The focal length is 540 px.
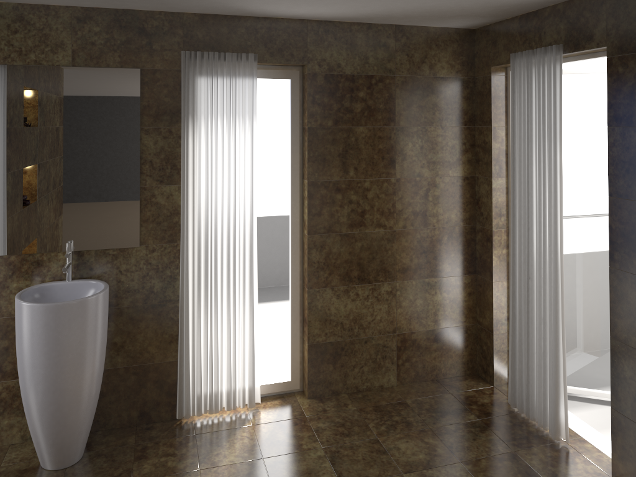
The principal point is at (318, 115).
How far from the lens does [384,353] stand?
3.68m

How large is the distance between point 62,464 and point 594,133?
369 cm

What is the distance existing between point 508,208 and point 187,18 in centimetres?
251

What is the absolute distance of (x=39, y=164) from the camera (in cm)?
308

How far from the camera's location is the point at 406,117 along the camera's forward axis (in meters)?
3.76

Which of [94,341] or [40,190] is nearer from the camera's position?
[94,341]

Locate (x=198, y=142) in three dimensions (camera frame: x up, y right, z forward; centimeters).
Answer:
(-17, -74, 331)

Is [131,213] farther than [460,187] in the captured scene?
No

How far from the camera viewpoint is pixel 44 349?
8.82 feet

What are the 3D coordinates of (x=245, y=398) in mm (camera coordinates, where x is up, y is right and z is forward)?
(-1792, -457, 3394)

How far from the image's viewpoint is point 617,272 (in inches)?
106

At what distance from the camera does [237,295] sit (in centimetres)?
338

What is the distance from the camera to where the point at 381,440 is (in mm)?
3054

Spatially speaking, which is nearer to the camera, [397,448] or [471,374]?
[397,448]

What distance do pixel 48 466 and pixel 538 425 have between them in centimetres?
272

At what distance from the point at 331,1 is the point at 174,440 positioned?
2.65 m

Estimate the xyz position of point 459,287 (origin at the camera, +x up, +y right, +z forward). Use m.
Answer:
(-1.24, 1.01, 3.85)

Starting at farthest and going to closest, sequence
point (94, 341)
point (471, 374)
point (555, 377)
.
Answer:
point (471, 374)
point (555, 377)
point (94, 341)

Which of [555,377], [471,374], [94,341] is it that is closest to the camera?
[94,341]

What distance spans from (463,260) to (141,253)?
7.24 ft

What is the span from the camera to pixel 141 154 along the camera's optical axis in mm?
3252

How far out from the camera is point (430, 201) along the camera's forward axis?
3799 millimetres

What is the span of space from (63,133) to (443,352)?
9.61 feet
